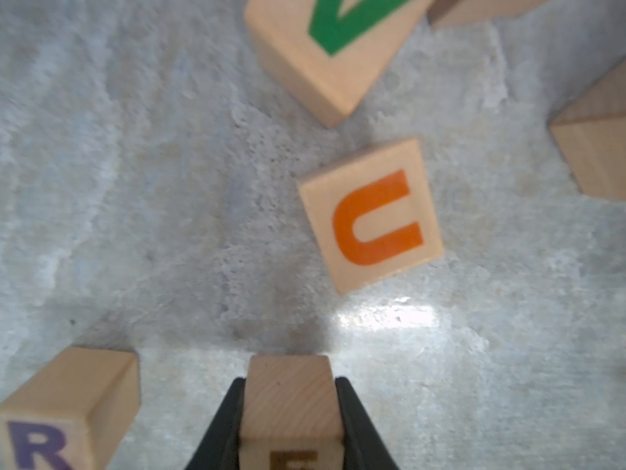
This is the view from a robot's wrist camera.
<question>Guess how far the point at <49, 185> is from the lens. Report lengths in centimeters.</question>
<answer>It's 8.4 centimeters away.</answer>
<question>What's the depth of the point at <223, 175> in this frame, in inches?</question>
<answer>Around 3.5 inches.</answer>
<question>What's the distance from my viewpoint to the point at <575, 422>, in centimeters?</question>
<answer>13.0 centimeters.</answer>
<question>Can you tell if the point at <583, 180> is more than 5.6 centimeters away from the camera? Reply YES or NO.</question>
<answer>YES</answer>
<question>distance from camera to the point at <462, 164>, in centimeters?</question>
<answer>Approximately 9.5 centimeters.</answer>
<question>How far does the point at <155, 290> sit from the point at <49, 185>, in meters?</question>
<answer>My estimate is 0.049 meters.</answer>
